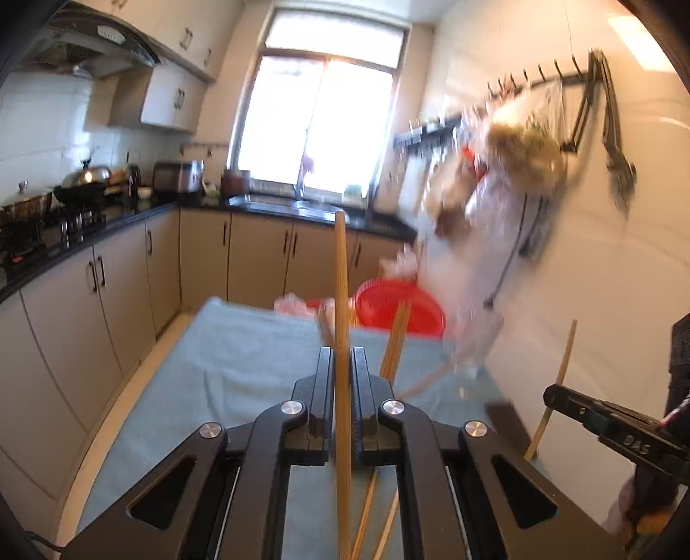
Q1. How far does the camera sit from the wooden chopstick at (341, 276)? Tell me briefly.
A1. It's 15 cm away.

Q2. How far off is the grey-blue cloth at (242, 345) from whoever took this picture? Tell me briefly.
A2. The camera is 48 cm from the grey-blue cloth at (242, 345).

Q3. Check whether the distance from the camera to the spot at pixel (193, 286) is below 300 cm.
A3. yes

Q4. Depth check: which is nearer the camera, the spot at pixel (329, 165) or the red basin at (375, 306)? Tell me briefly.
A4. It looks like the red basin at (375, 306) is nearer.

